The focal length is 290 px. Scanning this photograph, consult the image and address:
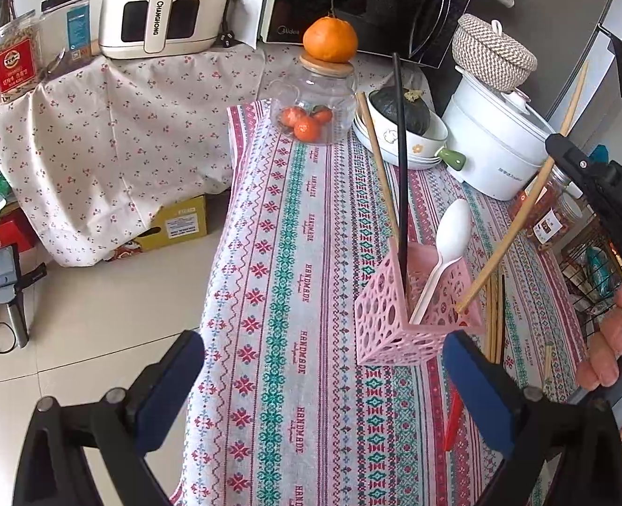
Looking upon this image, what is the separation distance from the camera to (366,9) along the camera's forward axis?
0.381 meters

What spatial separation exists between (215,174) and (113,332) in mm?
402

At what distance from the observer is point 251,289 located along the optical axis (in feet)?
0.882

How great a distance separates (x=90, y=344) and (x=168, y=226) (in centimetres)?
31.2

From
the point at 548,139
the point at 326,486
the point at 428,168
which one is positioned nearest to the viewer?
the point at 548,139

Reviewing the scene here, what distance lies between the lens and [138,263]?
57.2 cm

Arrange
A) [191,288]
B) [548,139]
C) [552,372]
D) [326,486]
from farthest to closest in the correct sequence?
1. [191,288]
2. [552,372]
3. [326,486]
4. [548,139]

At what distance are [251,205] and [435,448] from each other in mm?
324

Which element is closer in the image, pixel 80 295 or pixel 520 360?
pixel 520 360

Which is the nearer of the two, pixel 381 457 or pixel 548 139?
pixel 548 139

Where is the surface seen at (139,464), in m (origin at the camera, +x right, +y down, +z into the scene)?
(-0.041, 0.049, 0.045)

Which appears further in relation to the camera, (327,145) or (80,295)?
(80,295)

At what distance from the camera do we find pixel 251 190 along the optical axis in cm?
34.4

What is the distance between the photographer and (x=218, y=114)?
0.484 meters

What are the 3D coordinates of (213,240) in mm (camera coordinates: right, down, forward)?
(-230, -29, 651)

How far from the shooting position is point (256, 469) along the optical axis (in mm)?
176

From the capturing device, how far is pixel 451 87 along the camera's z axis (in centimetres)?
60.0

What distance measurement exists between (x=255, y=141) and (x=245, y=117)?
104mm

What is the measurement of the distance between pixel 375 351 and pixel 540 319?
318 millimetres

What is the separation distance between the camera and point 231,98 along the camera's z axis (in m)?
0.473

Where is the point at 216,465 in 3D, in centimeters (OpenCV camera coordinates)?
(-7.4, 16.2, 16.8)

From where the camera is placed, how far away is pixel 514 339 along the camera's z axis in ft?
0.981

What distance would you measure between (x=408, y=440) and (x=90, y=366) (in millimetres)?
576
